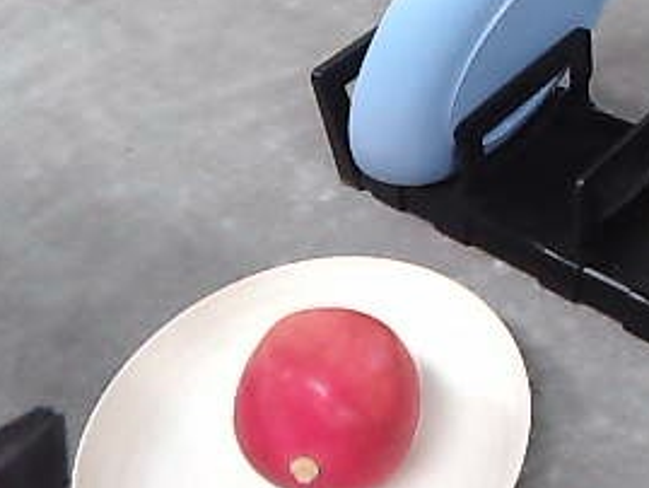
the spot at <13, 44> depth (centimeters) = 85.2
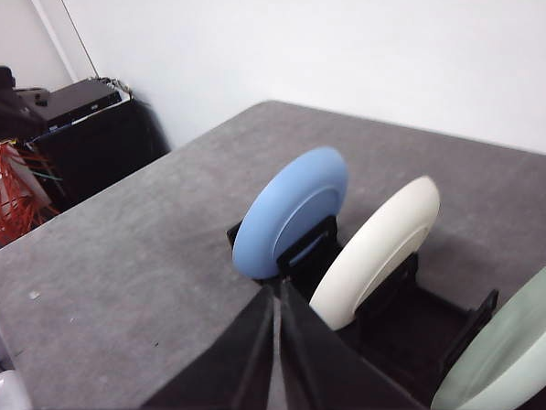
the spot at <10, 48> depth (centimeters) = 219.0
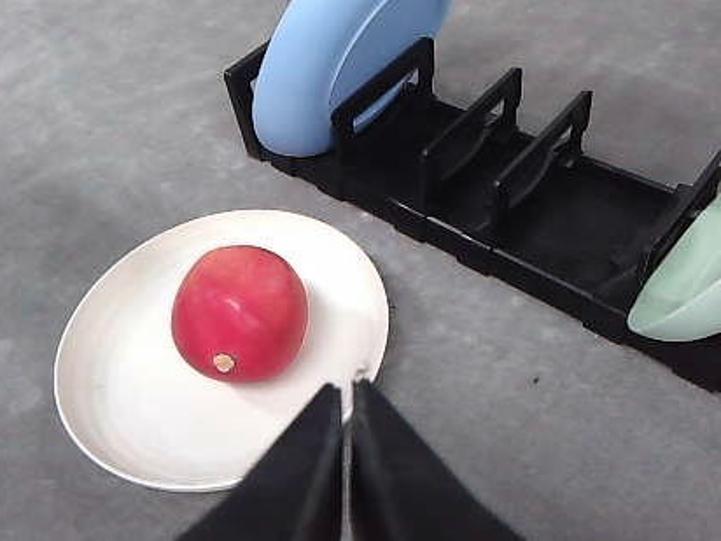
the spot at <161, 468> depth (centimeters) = 43.8
